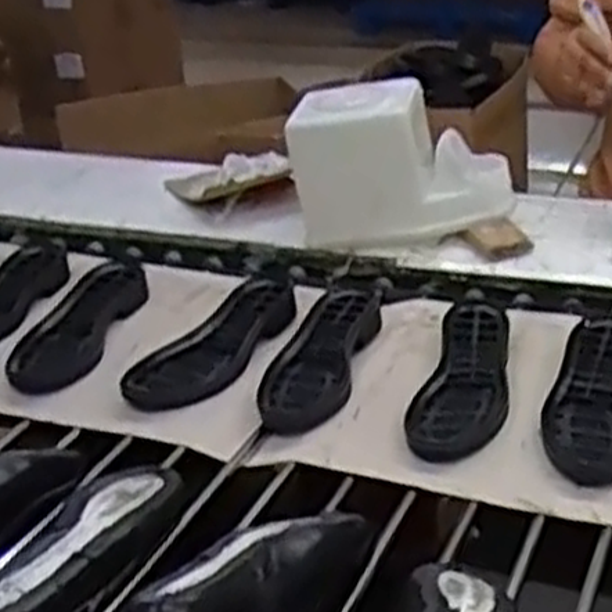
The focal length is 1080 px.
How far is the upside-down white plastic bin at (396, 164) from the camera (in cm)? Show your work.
Edges: (289, 164), (508, 164)
Actual size ≈ 27.2 cm
Apparent size = 508 - 289 = 219 px
Distance = focal length · actual size / apparent size = 1080 · 27.2 / 219 = 134.1 cm
